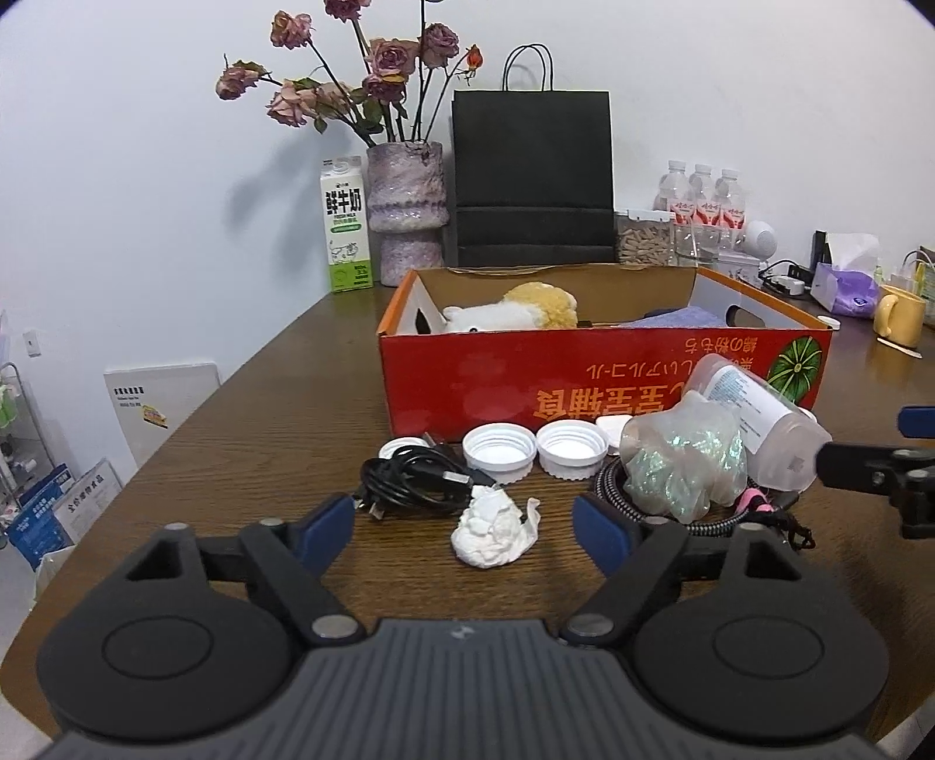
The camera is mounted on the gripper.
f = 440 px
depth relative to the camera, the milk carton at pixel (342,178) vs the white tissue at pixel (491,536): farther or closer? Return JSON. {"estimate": "farther"}
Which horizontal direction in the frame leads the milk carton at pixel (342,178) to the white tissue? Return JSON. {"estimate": "right"}
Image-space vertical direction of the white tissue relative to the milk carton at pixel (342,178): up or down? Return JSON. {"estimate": "down"}
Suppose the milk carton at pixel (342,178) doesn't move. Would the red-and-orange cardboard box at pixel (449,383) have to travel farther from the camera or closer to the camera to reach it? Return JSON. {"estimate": "farther"}
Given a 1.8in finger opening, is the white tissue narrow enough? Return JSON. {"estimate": true}
